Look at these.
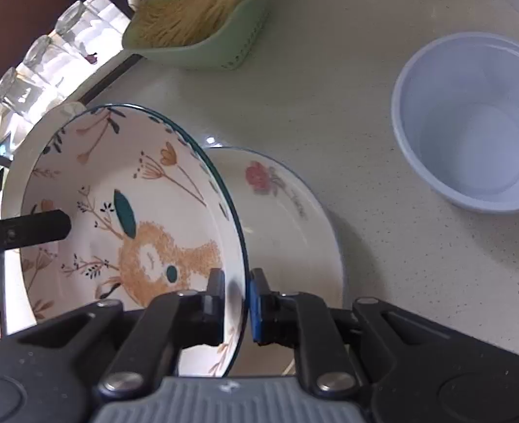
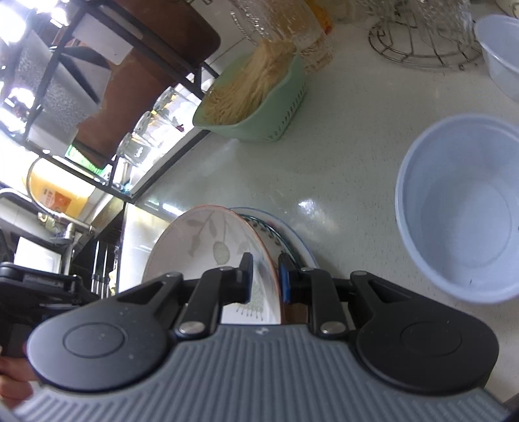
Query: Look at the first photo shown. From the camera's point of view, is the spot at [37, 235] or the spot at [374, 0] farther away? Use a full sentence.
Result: Of the spot at [374, 0] and the spot at [37, 235], the more remote from the camera is the spot at [374, 0].
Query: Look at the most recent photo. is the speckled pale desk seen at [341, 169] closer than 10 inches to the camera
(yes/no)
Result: yes
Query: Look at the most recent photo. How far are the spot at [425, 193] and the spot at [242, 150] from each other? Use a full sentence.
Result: The spot at [425, 193] and the spot at [242, 150] sit about 9.4 inches from each other.
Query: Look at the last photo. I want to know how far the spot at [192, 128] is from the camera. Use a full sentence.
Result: The camera sees the spot at [192, 128] at a depth of 15.5 inches.
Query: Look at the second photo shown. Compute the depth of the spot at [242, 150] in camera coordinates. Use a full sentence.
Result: Looking through the camera, the spot at [242, 150] is about 12.7 inches away.
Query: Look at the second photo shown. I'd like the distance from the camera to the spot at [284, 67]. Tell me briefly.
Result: The spot at [284, 67] is at a depth of 8.6 inches.
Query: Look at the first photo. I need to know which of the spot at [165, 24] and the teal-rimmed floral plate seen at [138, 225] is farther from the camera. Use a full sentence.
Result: As for the spot at [165, 24] and the teal-rimmed floral plate seen at [138, 225], the farther away is the spot at [165, 24].
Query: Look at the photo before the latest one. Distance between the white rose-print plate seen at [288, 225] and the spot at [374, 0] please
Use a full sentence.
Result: Measured in 3D, the distance from the white rose-print plate seen at [288, 225] to the spot at [374, 0] is 9.2 inches.
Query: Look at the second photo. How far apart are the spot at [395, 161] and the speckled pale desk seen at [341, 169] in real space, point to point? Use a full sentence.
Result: The vector from the spot at [395, 161] to the speckled pale desk seen at [341, 169] has a length of 2.1 inches.
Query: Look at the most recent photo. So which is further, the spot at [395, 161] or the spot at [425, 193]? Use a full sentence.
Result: Between the spot at [425, 193] and the spot at [395, 161], the one that lies farther from the camera is the spot at [395, 161].
